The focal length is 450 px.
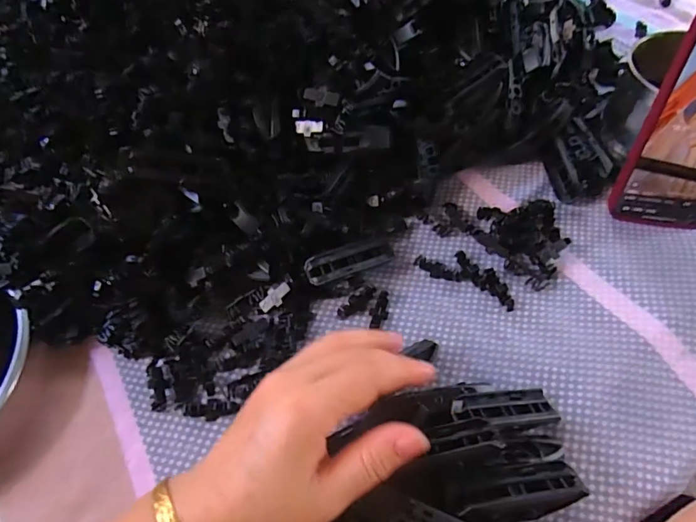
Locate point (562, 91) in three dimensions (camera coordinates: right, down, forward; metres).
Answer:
(0.197, -0.155, 0.410)

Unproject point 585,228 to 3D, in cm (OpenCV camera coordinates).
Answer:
(19.1, -2.6, 36.0)

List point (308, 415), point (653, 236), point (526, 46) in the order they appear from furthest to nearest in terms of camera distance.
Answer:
point (526, 46), point (653, 236), point (308, 415)

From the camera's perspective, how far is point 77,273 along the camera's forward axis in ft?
1.07

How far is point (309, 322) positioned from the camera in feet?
1.07

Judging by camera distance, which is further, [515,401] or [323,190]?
[323,190]

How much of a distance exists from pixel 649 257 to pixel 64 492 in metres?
0.43

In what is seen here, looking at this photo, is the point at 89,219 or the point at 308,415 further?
the point at 89,219

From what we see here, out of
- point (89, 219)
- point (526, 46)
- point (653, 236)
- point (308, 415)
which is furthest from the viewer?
point (526, 46)

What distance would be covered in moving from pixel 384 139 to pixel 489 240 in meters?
0.11

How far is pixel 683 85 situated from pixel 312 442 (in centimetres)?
31.4

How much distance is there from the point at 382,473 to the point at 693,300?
0.26 m

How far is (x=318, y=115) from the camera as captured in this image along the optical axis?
13.26 inches

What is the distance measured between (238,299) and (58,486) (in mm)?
157

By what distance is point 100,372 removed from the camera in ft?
1.04

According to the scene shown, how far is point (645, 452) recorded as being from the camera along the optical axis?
0.27 m

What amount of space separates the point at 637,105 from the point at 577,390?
0.22 m

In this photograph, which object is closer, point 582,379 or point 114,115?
point 582,379

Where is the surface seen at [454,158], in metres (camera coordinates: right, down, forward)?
(0.090, -0.087, 0.379)

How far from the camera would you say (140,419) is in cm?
29.8

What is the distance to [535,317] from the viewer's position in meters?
0.32

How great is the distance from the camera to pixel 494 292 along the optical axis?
0.33m

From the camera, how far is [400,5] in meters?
0.36
